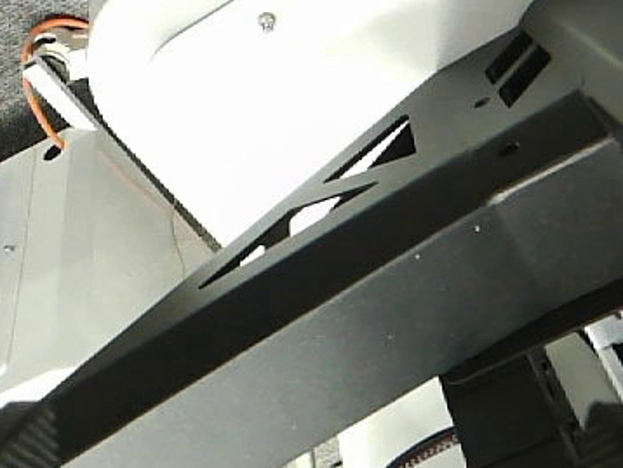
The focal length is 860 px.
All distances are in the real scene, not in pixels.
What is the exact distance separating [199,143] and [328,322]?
0.176 m

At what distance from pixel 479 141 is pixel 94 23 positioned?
7.50 inches

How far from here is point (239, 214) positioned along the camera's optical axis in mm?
448

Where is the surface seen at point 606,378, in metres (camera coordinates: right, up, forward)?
(0.122, -0.060, 0.355)

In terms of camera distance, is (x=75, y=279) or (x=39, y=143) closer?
(x=75, y=279)

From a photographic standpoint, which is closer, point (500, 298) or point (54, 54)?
point (500, 298)

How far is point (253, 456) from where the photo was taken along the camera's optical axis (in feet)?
0.940

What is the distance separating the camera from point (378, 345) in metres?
0.278

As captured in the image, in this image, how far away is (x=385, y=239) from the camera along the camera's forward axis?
0.862 feet

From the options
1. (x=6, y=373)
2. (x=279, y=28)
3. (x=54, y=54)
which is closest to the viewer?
(x=279, y=28)

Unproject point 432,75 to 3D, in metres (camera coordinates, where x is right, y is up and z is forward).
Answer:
(0.057, 0.075, 0.404)

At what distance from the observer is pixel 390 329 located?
27.6 centimetres

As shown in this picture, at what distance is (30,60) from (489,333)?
28.17 inches

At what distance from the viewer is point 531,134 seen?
10.58 inches

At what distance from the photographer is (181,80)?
39.0 centimetres

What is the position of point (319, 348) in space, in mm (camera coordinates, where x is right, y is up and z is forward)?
(2, -36, 269)

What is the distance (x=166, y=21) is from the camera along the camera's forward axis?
0.372 metres

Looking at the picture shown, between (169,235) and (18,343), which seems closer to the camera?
(18,343)

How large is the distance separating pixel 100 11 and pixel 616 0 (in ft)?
0.692

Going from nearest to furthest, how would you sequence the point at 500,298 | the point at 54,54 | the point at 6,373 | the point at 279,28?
the point at 500,298 < the point at 279,28 < the point at 6,373 < the point at 54,54

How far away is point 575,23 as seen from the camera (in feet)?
1.031

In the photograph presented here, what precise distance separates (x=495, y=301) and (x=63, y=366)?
0.475m

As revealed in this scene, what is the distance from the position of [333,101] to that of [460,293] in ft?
0.522
